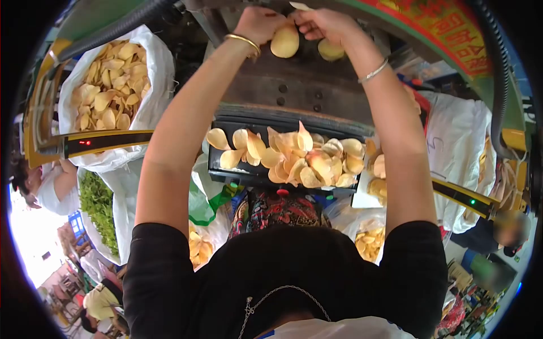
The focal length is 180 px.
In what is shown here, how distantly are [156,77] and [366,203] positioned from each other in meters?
0.79

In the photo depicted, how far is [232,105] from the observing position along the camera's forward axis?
0.41 metres

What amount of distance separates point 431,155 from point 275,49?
2.005 ft

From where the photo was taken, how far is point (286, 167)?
0.51 meters

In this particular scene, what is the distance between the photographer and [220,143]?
0.51 m

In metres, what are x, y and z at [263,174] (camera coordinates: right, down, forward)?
(-0.042, 0.006, 0.561)

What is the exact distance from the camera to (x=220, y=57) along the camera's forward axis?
0.19 meters

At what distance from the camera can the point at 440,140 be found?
15.28 inches

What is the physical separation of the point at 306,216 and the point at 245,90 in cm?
34.2

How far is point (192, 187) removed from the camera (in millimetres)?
622

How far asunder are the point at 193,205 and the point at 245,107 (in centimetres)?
44.3

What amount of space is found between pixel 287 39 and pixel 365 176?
0.53 metres

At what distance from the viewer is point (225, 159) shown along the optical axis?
52.1 centimetres

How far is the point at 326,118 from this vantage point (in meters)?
0.42

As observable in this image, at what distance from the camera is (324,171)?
48.3 cm

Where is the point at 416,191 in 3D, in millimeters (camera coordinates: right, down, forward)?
(175, 23, 165)

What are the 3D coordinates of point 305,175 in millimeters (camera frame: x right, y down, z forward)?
(85, 8, 511)
